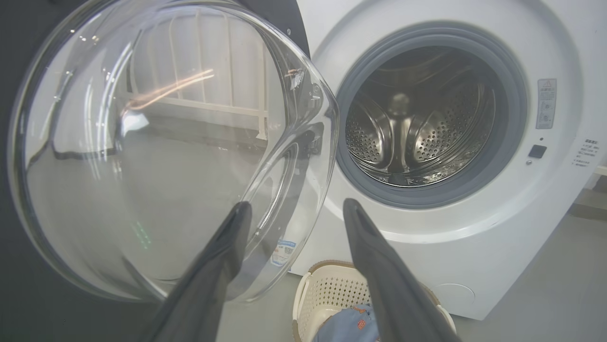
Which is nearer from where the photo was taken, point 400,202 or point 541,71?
point 541,71

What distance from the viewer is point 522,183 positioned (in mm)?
412

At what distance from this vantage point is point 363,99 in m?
0.44

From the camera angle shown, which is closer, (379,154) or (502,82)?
(502,82)

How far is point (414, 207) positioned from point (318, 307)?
329 mm

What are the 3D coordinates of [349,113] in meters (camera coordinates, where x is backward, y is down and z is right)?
(-0.442, -0.095, 0.090)

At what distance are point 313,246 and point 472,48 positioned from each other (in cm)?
49.8

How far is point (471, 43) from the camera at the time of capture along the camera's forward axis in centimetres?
34.3

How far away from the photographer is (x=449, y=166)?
17.97 inches

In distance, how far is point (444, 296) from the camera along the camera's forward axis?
0.54 metres

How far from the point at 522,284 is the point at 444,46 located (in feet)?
2.53

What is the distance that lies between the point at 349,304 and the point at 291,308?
0.14 meters

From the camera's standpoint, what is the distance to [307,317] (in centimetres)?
48.7

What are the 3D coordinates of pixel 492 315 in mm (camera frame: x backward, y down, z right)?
(-584, 393, 496)

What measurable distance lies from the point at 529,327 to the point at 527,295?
0.12m

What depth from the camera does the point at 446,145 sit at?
1.479ft

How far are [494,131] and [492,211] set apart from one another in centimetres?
16.1

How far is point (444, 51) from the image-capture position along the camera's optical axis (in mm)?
361

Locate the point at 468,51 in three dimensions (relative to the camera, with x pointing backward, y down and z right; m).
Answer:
(-0.347, -0.172, 0.253)

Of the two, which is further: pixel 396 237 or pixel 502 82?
pixel 396 237

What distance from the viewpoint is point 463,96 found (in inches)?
15.71
